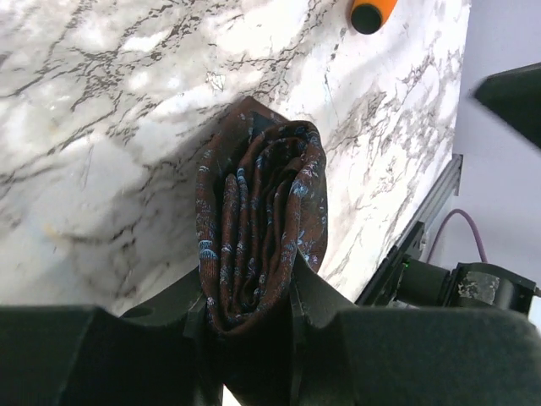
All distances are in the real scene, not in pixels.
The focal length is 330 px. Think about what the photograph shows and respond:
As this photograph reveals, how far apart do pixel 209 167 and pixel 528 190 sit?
26.37 inches

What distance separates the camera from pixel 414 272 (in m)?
0.438

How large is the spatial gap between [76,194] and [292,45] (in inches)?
5.57

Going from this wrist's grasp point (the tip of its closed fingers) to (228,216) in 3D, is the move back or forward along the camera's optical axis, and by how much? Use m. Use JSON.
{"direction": "back", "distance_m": 0.041}

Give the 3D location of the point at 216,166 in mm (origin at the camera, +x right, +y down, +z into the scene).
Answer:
(-22, -16, 128)

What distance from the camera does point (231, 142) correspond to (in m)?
0.141

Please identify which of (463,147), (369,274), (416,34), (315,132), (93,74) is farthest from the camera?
(463,147)

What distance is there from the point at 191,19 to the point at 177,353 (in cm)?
13.2

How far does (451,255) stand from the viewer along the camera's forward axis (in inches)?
29.12

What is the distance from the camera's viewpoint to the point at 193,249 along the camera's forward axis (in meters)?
0.168

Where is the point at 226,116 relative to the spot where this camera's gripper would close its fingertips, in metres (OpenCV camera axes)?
(-0.016, -0.064, 0.016)

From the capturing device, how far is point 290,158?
13.3 cm

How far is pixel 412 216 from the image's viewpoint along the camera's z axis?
481 mm

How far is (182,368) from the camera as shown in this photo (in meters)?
0.063

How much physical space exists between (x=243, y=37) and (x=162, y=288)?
128mm

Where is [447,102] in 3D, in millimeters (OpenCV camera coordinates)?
(263, -158, 496)

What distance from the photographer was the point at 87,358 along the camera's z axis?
3.7cm

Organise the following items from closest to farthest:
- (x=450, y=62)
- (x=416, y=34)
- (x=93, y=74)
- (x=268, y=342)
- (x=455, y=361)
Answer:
(x=455, y=361)
(x=268, y=342)
(x=93, y=74)
(x=416, y=34)
(x=450, y=62)

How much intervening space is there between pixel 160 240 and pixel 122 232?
19 millimetres

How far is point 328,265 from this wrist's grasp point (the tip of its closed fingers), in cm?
16.2

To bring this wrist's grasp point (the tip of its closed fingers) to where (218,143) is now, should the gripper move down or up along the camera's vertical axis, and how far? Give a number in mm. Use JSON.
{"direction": "up", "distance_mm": 45}

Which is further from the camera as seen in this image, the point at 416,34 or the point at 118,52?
the point at 416,34

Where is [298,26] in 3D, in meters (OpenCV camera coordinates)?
(0.015, -0.105, 0.191)

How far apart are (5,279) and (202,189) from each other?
0.070 meters

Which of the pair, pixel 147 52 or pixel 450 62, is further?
pixel 450 62

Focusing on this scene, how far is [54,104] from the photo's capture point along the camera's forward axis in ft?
0.350
